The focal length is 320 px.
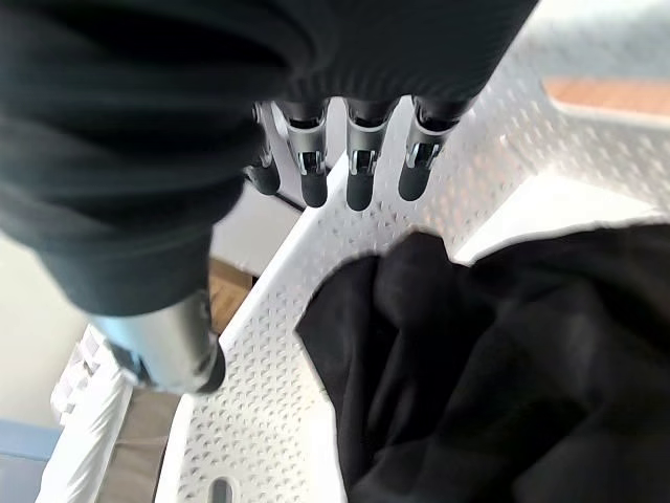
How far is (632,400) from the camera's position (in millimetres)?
83

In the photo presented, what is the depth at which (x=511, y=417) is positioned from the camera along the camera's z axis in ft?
0.323

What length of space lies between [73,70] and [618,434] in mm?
130

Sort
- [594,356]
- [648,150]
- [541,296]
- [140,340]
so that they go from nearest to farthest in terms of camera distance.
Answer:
1. [140,340]
2. [594,356]
3. [541,296]
4. [648,150]

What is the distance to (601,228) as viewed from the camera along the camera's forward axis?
0.132 m

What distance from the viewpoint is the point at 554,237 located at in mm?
142

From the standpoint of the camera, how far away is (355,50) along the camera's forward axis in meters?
0.058

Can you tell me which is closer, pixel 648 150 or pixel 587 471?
pixel 587 471

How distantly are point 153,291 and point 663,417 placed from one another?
0.411ft

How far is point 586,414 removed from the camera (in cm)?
9.1

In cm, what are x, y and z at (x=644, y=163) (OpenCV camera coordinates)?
(15.4, -4.8, 15.0)

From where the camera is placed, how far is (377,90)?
72mm

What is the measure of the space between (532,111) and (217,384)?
0.215 metres

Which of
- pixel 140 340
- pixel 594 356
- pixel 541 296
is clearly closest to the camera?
pixel 140 340

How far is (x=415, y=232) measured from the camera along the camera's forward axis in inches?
6.57

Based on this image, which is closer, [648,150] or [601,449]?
[601,449]

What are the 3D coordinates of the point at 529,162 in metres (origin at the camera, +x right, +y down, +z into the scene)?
(0.140, -0.069, 0.218)

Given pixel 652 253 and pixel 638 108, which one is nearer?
pixel 652 253

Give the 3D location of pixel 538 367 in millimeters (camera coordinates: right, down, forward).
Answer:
(70, 34, 105)

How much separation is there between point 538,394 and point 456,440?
0.097ft

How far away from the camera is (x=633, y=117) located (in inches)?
5.51

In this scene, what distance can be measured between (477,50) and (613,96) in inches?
5.66

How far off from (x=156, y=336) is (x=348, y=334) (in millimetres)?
100
